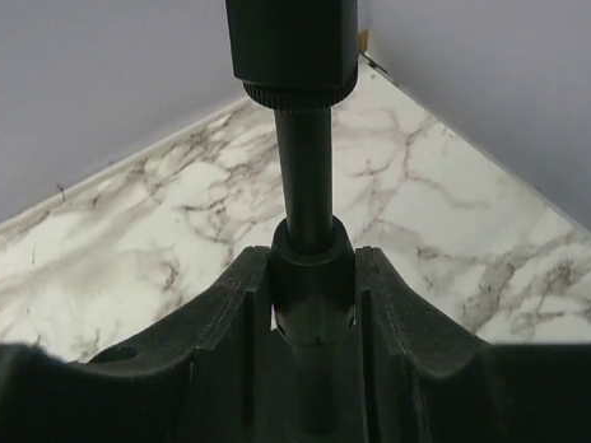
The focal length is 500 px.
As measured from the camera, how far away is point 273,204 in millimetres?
327

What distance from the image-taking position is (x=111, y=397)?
1.81 inches

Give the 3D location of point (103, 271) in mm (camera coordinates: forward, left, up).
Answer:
(310, 114, -30)

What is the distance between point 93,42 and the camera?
0.30 metres

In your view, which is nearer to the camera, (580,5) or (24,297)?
(580,5)

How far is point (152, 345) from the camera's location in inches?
3.23

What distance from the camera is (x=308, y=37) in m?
0.08

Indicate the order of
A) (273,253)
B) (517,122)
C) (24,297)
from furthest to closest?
(517,122), (24,297), (273,253)

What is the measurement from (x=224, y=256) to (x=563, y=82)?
0.767ft

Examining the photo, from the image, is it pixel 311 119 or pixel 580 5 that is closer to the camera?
pixel 311 119

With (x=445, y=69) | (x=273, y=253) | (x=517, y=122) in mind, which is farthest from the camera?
(x=445, y=69)

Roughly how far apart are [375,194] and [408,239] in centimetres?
4.0

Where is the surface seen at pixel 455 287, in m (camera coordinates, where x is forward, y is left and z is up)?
(0.284, -0.092, -0.038)

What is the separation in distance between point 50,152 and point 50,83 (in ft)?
0.16

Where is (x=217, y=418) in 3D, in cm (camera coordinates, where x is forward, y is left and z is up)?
(7.5, 1.1, -2.9)

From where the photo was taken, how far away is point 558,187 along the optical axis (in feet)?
1.06

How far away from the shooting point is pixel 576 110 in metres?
0.29

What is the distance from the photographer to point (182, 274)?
30.4 cm

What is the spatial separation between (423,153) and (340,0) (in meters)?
0.28

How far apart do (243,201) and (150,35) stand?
120 millimetres

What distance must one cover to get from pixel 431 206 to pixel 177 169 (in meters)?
0.17

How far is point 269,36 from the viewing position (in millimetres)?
80

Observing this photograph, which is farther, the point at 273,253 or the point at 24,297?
the point at 24,297
